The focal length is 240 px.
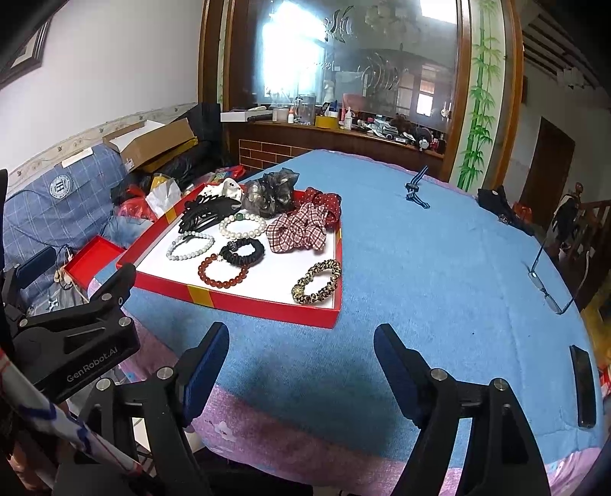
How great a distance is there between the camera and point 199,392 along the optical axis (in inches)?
2.80

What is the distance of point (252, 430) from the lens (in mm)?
144

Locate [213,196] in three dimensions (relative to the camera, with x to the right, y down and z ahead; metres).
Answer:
(-0.139, -0.105, 0.340)

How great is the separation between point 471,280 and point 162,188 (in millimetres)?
1047

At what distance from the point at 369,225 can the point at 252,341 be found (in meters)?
0.29

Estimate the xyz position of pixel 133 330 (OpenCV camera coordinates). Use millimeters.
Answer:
(-88, 35, 96)

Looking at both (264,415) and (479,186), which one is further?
(479,186)

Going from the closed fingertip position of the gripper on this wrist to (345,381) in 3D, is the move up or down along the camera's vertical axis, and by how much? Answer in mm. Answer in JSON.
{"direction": "down", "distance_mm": 66}

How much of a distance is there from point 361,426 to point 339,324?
0.11m

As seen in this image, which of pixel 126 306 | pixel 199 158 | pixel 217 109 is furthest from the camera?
pixel 217 109

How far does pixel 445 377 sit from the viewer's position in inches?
2.65

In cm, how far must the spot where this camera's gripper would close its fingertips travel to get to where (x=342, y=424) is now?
9.9

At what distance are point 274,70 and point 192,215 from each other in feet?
4.33

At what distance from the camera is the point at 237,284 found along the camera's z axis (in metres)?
0.26

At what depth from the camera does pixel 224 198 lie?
13.28 inches

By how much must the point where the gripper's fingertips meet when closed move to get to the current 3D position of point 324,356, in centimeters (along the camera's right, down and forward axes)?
(1.9, 4.9, 7.4)

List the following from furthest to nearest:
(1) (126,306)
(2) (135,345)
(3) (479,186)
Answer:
(3) (479,186) > (1) (126,306) > (2) (135,345)

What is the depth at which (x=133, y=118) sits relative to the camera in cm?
100.4

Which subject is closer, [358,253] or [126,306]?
[126,306]

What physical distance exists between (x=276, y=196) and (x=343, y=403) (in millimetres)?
307

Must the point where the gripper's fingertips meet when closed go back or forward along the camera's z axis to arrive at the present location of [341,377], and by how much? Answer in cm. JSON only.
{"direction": "forward", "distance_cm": 5.8}

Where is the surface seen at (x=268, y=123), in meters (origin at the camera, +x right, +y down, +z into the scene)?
(-0.168, -0.715, 1.031)

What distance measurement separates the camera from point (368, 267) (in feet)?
1.02

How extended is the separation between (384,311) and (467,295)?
0.490ft

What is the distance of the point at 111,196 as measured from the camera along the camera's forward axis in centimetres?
87.4

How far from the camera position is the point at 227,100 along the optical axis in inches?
44.22

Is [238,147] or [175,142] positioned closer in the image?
[175,142]
